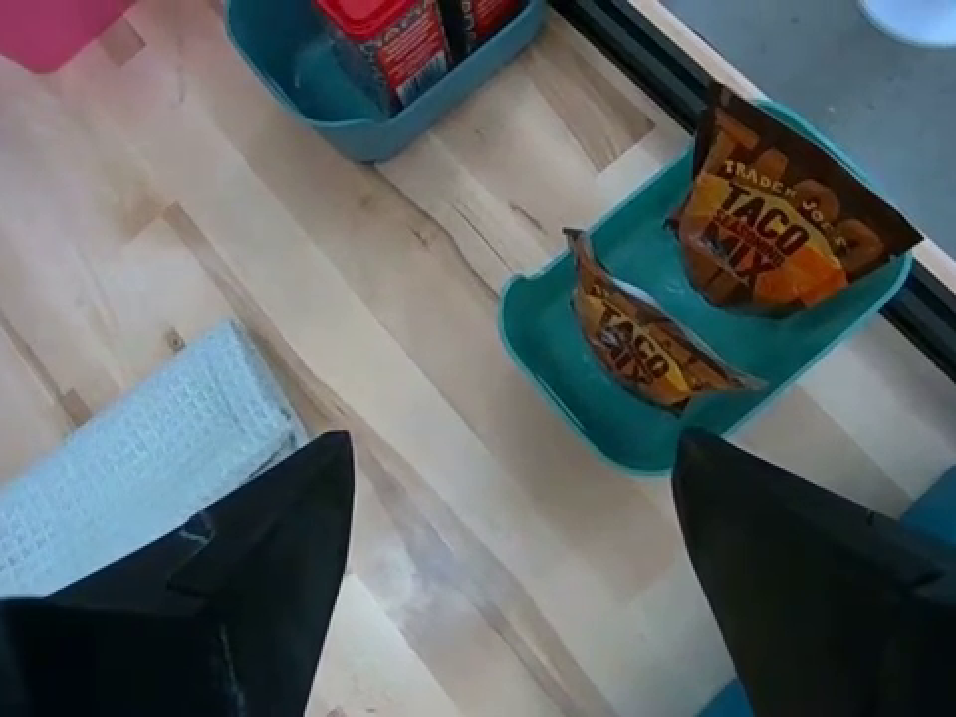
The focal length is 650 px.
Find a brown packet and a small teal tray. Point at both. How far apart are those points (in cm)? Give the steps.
Brown packet: pixel (650, 351), depth ~ 23.6 cm
Small teal tray: pixel (773, 347), depth ~ 29.8 cm
Gap in the image plane ~ 7.5 cm
Depth gap = 29.8 - 23.6 = 6.2 cm
Straight-line distance = sqrt(gap in the image plane**2 + depth gap**2) = sqrt(7.5**2 + 6.2**2) = 9.7 cm
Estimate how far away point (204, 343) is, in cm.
32.2
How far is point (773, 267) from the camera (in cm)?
25.7
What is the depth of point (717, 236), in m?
0.270
